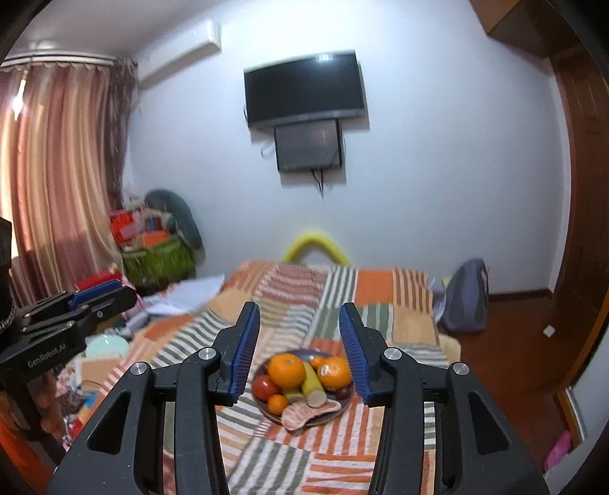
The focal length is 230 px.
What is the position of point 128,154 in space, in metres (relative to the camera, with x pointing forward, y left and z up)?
(1.707, 1.646, 0.951)

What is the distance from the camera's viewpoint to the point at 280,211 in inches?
60.86

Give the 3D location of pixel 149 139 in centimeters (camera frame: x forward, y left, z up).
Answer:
(161.3, 132.4, 100.6)

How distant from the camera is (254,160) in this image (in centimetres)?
147.0

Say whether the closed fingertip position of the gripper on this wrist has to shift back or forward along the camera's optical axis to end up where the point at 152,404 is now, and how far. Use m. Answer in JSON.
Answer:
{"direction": "back", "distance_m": 0.075}

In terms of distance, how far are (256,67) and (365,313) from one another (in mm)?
1547

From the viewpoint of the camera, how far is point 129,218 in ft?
5.118

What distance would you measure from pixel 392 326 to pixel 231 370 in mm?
549

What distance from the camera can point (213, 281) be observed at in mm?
1084

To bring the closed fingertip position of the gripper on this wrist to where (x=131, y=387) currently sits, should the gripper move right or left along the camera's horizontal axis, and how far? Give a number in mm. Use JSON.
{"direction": "left", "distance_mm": 55}

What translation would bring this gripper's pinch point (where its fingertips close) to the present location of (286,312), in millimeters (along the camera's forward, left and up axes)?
(521, 34, -133)

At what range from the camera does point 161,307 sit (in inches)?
32.28

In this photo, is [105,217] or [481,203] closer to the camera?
[481,203]

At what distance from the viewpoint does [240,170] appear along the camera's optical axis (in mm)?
1517

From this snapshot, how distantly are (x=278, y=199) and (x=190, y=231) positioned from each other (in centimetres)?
72.2

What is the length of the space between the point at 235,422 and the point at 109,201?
7.011 ft

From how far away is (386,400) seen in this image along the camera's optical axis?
0.203ft

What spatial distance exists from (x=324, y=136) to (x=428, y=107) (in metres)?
0.695

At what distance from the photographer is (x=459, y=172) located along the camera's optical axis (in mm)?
1148

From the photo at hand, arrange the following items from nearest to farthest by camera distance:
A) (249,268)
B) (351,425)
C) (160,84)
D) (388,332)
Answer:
1. (351,425)
2. (388,332)
3. (249,268)
4. (160,84)

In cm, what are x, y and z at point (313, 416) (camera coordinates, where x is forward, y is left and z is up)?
(31.5, -2.5, -26.6)

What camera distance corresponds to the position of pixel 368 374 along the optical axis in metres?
0.068

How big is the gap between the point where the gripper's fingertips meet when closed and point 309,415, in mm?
294

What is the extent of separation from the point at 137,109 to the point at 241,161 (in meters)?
1.358

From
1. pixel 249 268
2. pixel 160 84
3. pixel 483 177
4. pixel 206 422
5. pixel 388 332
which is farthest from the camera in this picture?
pixel 160 84

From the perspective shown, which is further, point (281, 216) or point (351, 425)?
point (281, 216)

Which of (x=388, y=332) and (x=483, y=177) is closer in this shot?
(x=388, y=332)
